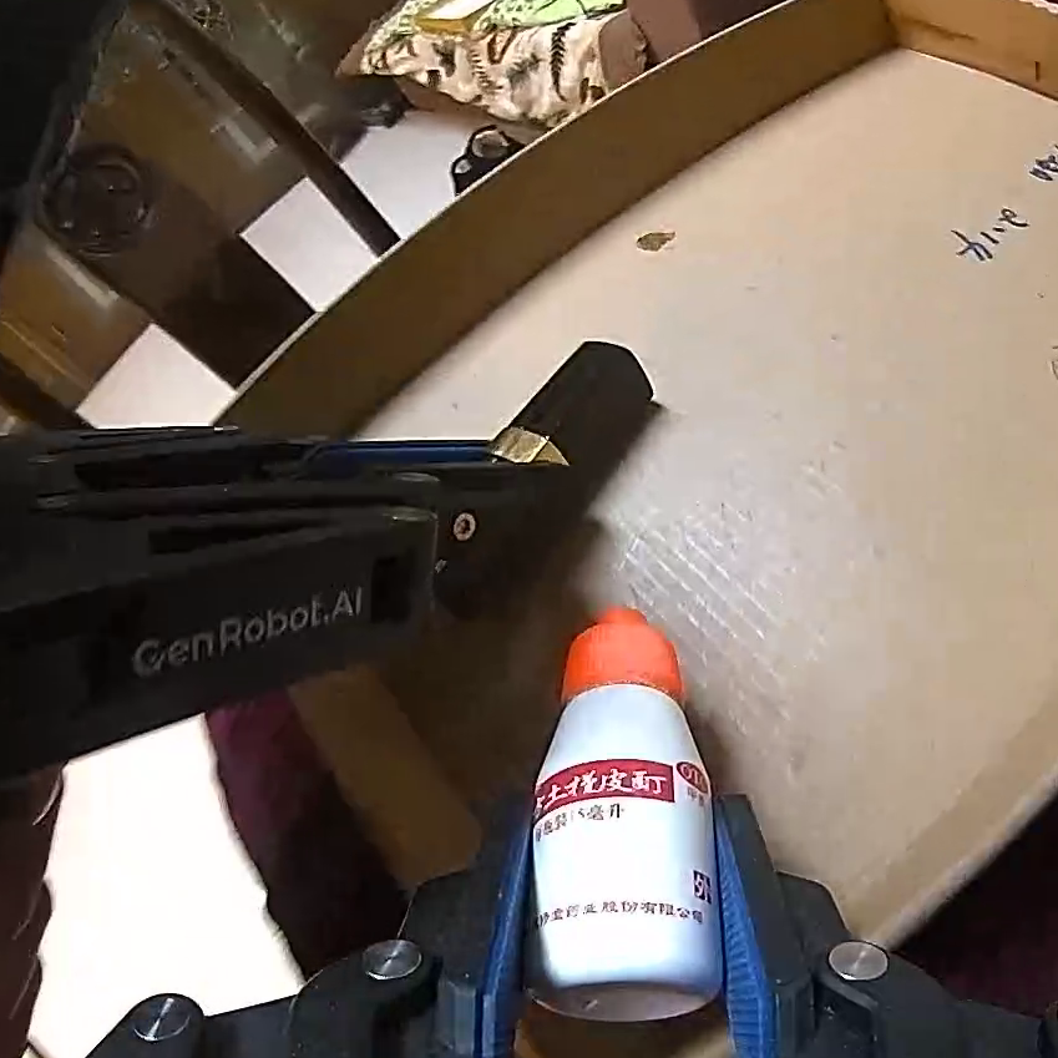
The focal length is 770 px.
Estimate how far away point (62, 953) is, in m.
1.193
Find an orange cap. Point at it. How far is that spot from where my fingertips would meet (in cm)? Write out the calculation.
Where the fingertips would meet: pixel (624, 847), depth ≈ 12.9 cm
Orange cap: pixel (623, 658), depth ≈ 13.5 cm
Forward = object depth − fingertip depth = 13.5 − 12.9 = 0.6 cm
Right of the fingertips ≈ 0.0 cm
Down from the fingertips ≈ -3.3 cm
Distance = √(forward² + right² + down²) = √(0.6² + 0.0² + (-3.3)²) = 3.4 cm
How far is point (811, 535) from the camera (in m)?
0.158
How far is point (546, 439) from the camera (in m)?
0.167
